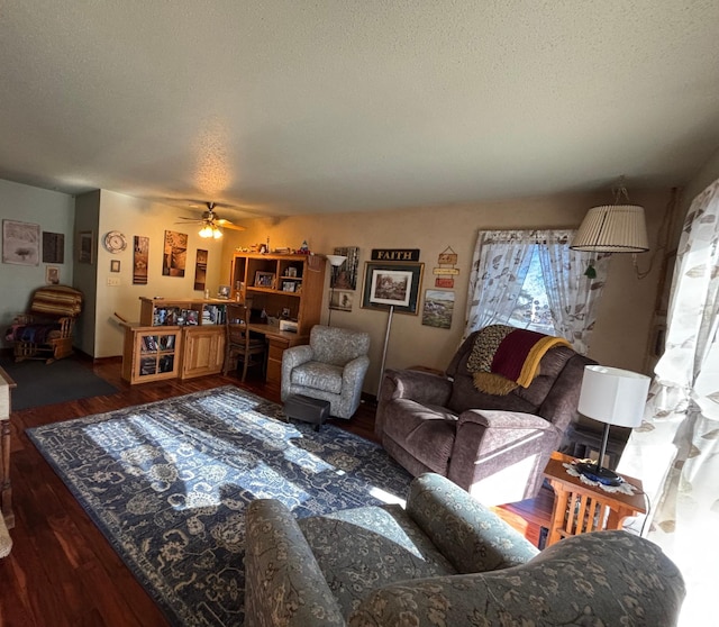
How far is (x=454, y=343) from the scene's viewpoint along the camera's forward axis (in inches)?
138

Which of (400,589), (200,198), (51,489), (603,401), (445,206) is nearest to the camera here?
(400,589)

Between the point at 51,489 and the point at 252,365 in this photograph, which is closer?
the point at 51,489

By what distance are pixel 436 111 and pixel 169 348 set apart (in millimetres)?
3953

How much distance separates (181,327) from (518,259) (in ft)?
12.9

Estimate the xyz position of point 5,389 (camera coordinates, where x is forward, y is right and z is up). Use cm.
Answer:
(156, -166, -36)

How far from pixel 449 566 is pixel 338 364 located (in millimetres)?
2704

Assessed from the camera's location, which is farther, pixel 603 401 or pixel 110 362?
pixel 110 362

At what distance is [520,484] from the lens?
2.28 metres

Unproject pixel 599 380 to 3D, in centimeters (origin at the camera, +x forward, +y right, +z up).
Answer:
(158, 114, -32)

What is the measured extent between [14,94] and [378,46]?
2.11 m

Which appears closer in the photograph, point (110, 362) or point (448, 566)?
point (448, 566)

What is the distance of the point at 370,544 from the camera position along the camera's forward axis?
1240mm

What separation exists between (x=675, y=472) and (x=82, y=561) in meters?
2.83

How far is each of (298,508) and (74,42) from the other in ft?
8.41

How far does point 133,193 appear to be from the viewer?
14.3 ft

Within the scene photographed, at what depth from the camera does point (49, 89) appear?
1.77 meters

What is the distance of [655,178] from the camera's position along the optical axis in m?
2.30

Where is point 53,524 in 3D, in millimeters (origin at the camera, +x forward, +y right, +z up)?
(1768, -1627, -1120)

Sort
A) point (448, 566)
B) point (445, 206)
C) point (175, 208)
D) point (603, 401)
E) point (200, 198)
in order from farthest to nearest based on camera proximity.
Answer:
1. point (175, 208)
2. point (200, 198)
3. point (445, 206)
4. point (603, 401)
5. point (448, 566)

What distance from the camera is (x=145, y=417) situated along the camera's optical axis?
3.03m

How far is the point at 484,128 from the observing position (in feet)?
5.94

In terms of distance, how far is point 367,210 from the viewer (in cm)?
408
